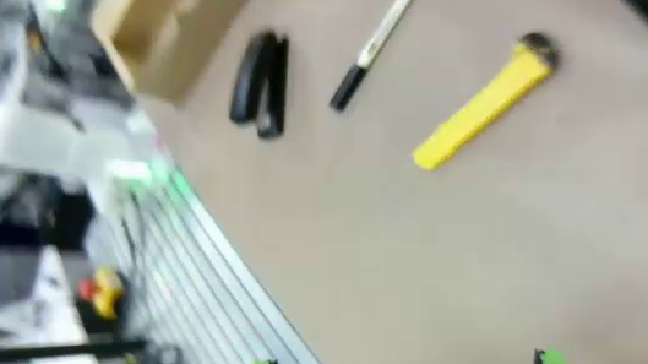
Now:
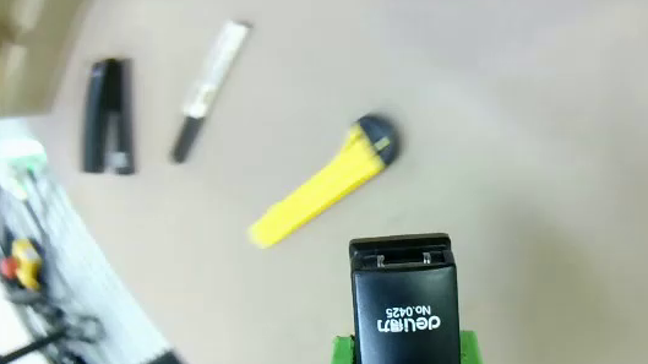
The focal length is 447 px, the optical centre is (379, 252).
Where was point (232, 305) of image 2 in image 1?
[378, 245]
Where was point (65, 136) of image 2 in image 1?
[199, 117]
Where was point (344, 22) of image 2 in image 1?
out of view
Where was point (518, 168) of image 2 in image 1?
out of view
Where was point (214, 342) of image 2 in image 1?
[348, 296]
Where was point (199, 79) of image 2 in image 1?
[363, 37]
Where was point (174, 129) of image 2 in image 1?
[333, 82]
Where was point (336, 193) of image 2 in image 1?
[505, 102]
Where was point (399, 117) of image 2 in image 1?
[556, 39]
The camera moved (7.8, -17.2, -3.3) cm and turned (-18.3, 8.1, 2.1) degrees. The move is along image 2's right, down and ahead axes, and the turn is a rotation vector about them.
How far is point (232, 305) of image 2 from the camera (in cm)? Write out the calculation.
Same point in image 1: (378, 245)
Lens distortion: too large to triangulate
Depth ≈ 38.8 cm
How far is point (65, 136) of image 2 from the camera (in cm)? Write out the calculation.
Same point in image 1: (199, 117)
Lens distortion: too large to triangulate
Depth ≈ 44.1 cm
